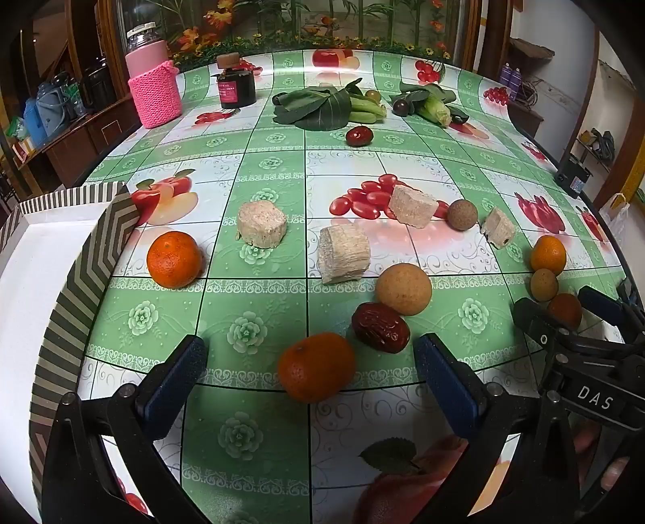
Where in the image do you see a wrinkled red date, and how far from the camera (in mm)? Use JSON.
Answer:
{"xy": [380, 327], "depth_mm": 103}

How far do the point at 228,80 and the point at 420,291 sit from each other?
36.5 centimetres

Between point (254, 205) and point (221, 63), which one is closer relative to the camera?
point (254, 205)

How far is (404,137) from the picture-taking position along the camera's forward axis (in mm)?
244

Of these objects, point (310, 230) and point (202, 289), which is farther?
point (310, 230)

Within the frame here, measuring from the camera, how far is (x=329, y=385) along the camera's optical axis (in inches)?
3.27

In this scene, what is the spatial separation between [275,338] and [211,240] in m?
0.079

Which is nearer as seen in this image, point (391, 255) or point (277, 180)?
point (391, 255)

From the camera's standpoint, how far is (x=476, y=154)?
0.237m

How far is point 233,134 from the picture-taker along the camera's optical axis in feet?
0.804

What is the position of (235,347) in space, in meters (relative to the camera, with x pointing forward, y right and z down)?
(0.112, -0.036, 0.040)

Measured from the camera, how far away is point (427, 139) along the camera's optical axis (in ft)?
0.809

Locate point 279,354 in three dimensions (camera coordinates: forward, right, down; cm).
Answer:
(11.0, -1.4, 4.2)

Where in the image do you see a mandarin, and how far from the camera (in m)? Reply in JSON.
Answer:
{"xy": [174, 259], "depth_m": 0.116}

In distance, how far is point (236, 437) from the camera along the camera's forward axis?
0.085m

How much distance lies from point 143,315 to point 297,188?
13.9cm

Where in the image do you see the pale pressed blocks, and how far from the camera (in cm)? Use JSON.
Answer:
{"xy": [344, 253], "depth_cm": 11.4}

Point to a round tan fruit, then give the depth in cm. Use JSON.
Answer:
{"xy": [403, 289], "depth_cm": 10.7}

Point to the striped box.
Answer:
[77,306]

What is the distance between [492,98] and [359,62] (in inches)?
12.72

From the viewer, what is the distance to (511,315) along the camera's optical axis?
4.63 inches

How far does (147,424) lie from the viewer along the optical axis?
0.172 feet
